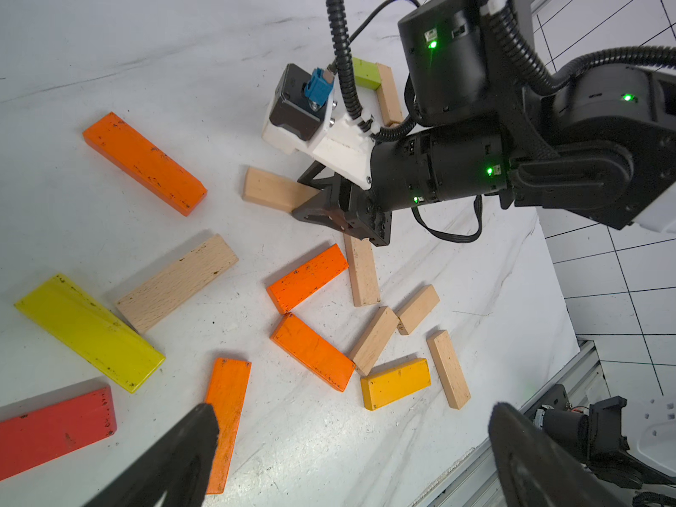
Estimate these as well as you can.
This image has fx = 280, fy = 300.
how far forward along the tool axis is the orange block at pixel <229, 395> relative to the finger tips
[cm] Around 9.6 centimetres forward.
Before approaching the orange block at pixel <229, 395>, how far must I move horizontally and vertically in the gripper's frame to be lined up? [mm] Move the gripper 93 millimetres left and 113 millimetres down.
